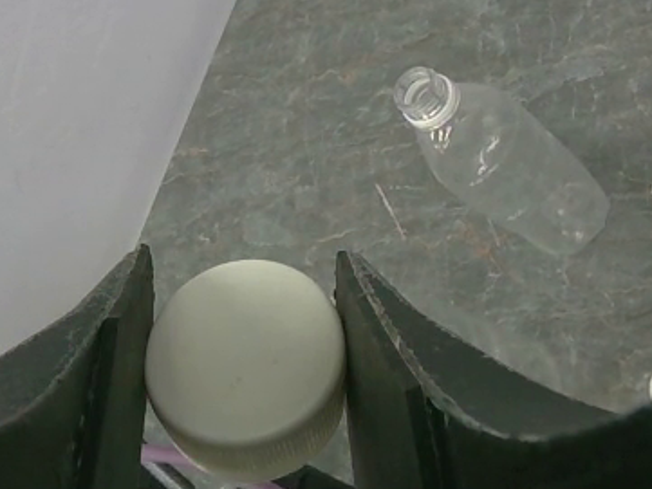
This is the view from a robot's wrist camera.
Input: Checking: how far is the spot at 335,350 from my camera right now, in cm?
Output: 12.6 cm
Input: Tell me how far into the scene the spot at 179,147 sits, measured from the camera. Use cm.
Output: 89.5 cm
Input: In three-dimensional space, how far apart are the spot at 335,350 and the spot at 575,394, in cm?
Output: 41.4 cm
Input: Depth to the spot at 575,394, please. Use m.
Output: 0.497 m
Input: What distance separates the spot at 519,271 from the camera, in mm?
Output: 546 mm
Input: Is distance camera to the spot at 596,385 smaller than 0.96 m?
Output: yes
